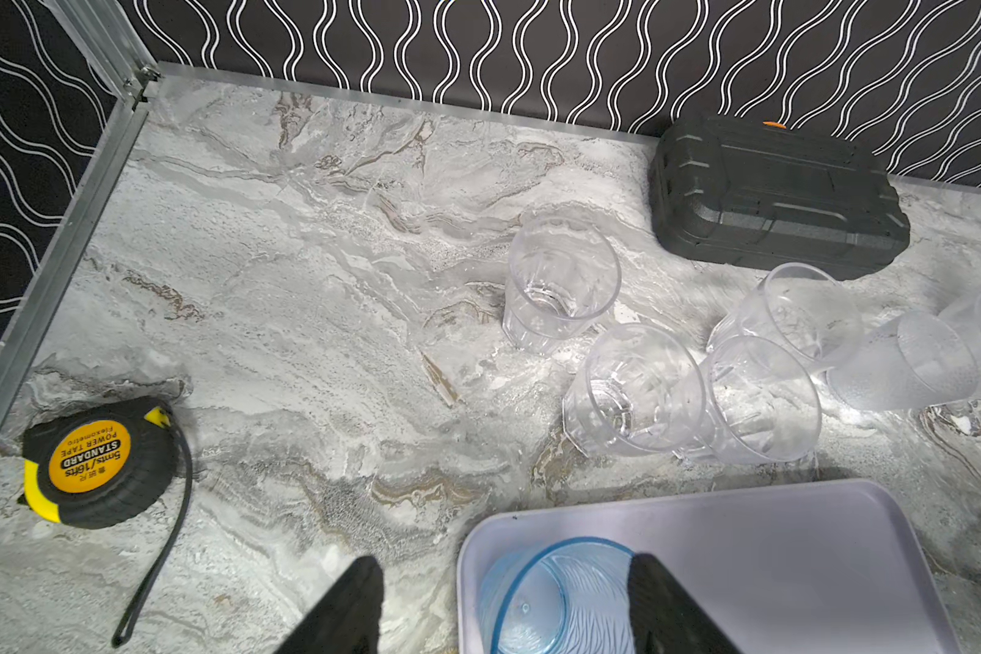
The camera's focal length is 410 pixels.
The tape measure at (96, 463) sits 0.289 m from the gripper's fingertips.
In the photo, the lilac tray at (820, 572) is found to the right of the gripper.
To be level with the lilac tray at (820, 572), the gripper must still advance 0.153 m.
